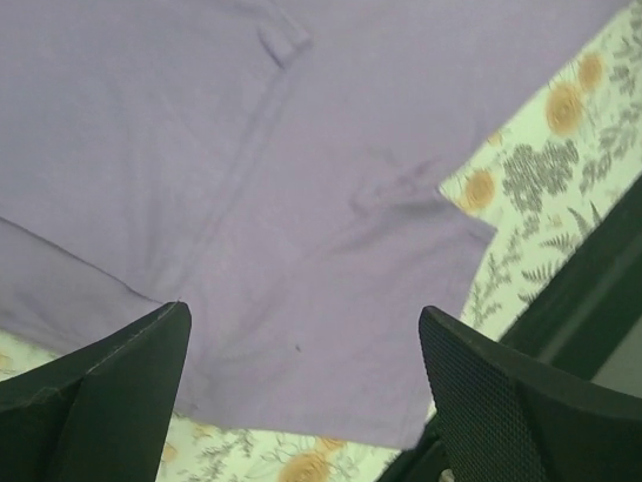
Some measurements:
Is it the case that the surface at (x=164, y=388) lies farther from the camera than the surface at (x=482, y=386)? True or false?
true
Find the distance between the surface at (x=482, y=386) and the surface at (x=169, y=468).
approximately 26.6 centimeters
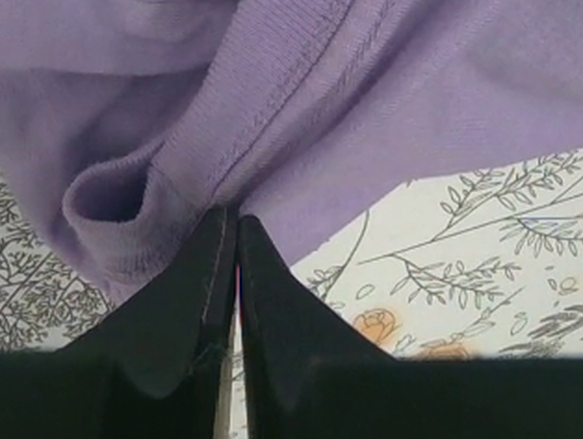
Is it the case that the surface at (x=268, y=292) lies farther from the camera than the surface at (x=168, y=21)? True or false?
false
Find the distance between the surface at (x=550, y=157) and the surface at (x=247, y=21).
approximately 12.3 centimeters
